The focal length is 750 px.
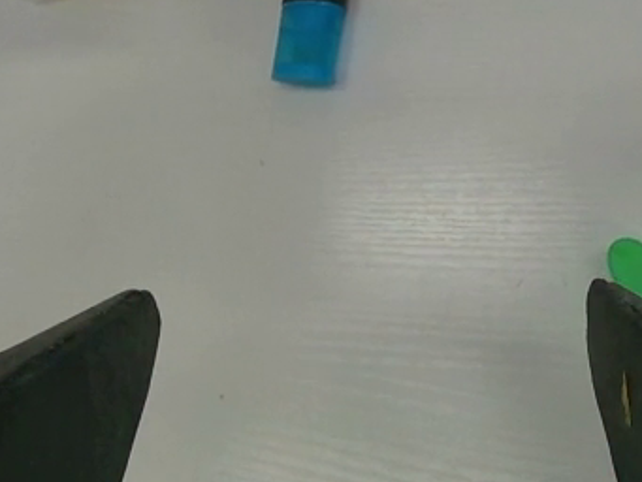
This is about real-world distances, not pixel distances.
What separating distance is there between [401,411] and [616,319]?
6.59 inches

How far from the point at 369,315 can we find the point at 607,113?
116mm

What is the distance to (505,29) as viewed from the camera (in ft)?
0.892

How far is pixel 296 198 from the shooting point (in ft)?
1.016

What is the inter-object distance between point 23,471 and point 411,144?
21.1cm

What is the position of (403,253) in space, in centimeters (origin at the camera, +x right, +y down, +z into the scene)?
(3.2, 0.5, 28.6)

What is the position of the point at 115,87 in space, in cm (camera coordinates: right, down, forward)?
(-9.7, -7.3, 36.0)

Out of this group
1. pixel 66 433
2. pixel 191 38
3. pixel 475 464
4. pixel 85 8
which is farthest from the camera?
pixel 85 8

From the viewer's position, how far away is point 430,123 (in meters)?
0.284

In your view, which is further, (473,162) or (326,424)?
(326,424)

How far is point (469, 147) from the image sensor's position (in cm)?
27.6

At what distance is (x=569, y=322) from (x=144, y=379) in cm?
16.2

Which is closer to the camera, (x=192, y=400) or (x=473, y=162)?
(x=473, y=162)

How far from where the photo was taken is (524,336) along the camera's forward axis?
0.262m

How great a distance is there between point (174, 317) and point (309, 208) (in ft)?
0.266

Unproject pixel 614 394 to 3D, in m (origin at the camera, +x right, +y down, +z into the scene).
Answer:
(0.051, 0.027, 0.126)

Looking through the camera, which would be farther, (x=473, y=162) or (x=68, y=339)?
(x=473, y=162)

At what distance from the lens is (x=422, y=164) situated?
285mm

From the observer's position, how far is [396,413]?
0.284m

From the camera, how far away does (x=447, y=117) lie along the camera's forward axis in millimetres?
281

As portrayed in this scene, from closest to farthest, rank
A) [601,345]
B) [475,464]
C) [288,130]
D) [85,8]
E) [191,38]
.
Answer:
1. [601,345]
2. [475,464]
3. [288,130]
4. [191,38]
5. [85,8]

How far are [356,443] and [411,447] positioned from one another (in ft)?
0.074

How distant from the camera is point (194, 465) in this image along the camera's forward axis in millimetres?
325
